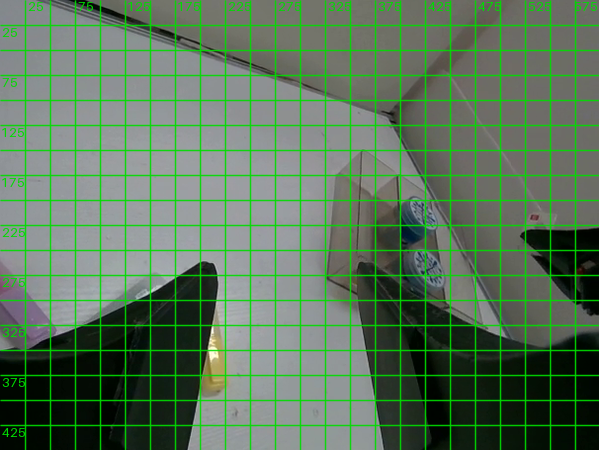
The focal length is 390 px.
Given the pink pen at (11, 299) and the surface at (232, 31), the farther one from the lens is the surface at (232, 31).
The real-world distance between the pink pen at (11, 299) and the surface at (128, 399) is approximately 0.27m.
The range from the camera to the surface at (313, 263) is 0.50m.
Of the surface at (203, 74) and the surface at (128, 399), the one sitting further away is the surface at (203, 74).
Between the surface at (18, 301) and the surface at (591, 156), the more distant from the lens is the surface at (591, 156).
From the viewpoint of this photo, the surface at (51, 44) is 0.45m away.
